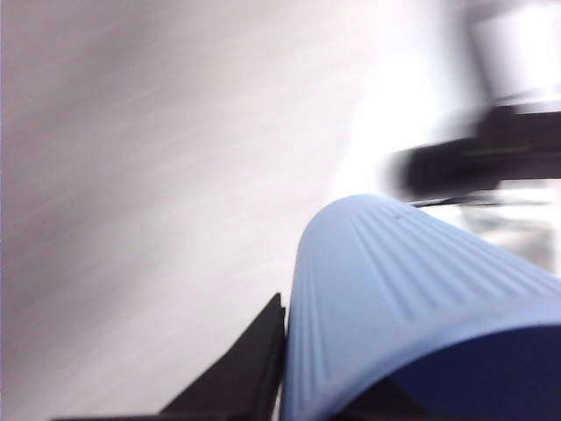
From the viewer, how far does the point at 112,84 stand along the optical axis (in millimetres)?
237

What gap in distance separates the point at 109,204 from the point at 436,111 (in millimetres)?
497

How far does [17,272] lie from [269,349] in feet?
0.49

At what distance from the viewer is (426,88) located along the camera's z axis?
0.58 m

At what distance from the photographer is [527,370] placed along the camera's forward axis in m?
0.12

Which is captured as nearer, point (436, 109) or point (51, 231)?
point (51, 231)

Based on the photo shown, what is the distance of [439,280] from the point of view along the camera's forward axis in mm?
84

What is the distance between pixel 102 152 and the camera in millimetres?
225

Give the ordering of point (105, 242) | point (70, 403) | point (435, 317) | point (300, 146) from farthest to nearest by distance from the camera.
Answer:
point (300, 146), point (105, 242), point (70, 403), point (435, 317)

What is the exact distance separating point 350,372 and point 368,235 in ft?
0.17

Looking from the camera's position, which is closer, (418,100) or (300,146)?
(300,146)

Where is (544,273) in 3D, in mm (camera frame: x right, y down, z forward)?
(63, 16, 100)

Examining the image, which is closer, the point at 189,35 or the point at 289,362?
the point at 289,362

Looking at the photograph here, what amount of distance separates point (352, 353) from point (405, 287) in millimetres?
20

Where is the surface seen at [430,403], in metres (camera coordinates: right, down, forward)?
(0.042, 0.059, 0.122)

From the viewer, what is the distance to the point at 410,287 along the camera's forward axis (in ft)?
0.27

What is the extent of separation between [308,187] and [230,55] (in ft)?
0.44

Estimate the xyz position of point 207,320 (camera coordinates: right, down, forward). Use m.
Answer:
(-0.055, 0.071, 0.257)

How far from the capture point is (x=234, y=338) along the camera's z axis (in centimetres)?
27.2

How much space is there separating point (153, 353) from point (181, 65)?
0.19m

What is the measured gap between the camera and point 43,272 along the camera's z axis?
189 millimetres

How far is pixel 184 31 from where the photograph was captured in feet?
0.94

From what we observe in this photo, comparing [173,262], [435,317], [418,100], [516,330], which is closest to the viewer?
[435,317]
